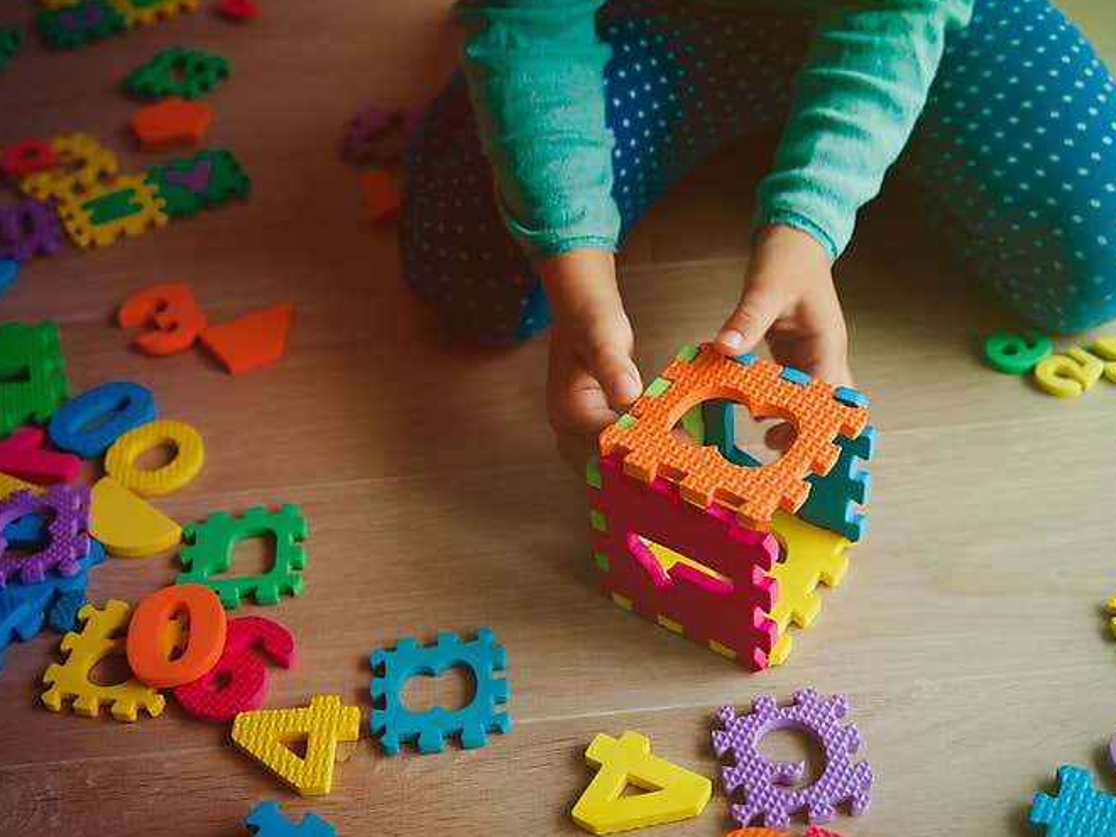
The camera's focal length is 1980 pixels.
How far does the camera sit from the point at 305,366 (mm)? Its depth is about 1245 millimeters.
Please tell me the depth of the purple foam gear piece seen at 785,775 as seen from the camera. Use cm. Roughly 100.3 centimeters.
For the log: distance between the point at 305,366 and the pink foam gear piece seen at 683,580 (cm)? About 33.6 centimeters.
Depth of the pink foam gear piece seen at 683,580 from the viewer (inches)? Around 40.8 inches.
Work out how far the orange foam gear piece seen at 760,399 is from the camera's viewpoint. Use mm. Depth: 1005 millimeters.
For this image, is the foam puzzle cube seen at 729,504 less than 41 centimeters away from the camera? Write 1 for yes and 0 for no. 0
